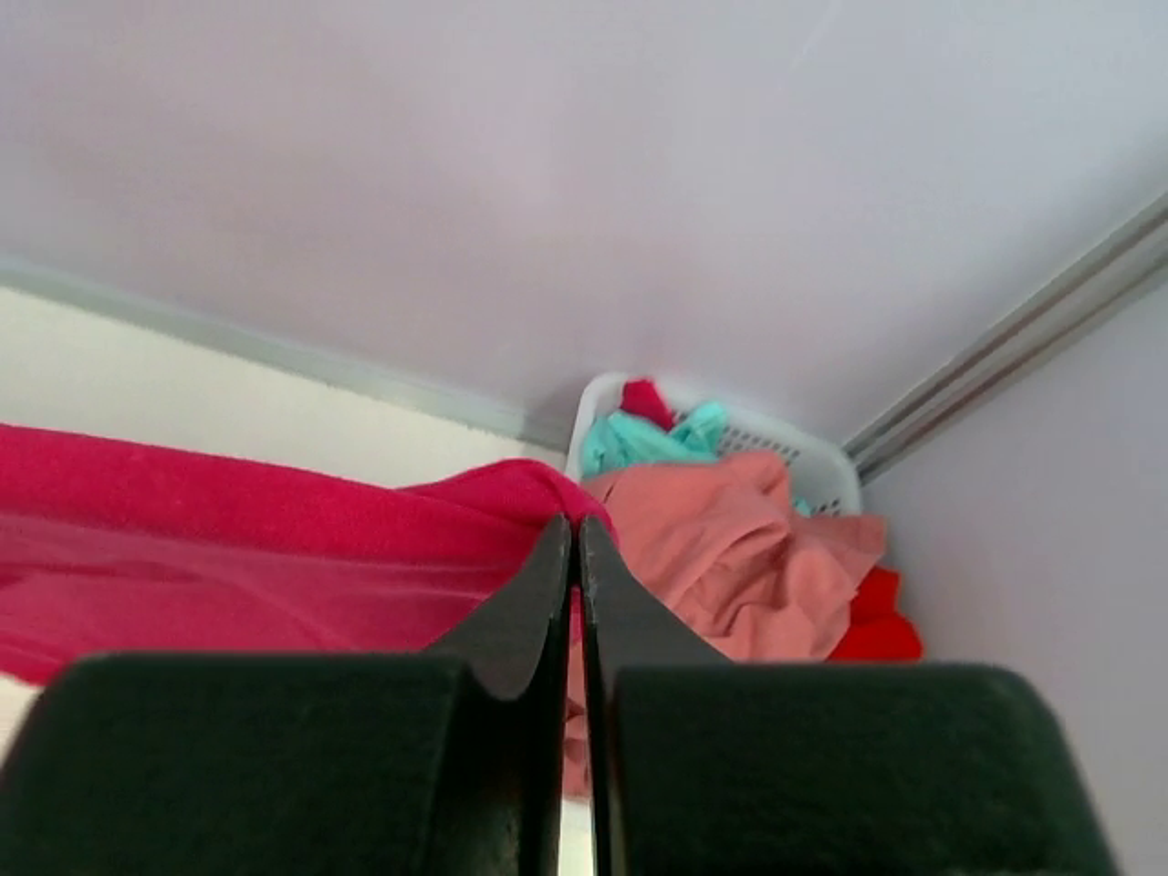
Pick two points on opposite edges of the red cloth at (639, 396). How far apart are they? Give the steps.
Physical size ≈ 4.7 cm
Edge pixels: (622, 388), (670, 411)
Size in pixels = √((670 - 622)² + (411 - 388)²) = 53 px
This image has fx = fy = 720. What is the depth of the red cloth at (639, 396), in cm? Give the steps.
Distance from the camera = focal length × physical size / size in pixels = 720 × 4.7 / 53 = 63.8 cm
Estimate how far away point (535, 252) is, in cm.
51.9
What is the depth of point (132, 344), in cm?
60.7
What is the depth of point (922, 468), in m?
0.59
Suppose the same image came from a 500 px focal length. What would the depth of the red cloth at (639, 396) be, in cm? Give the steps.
Distance from the camera = focal length × physical size / size in pixels = 500 × 4.7 / 53 = 44.3 cm
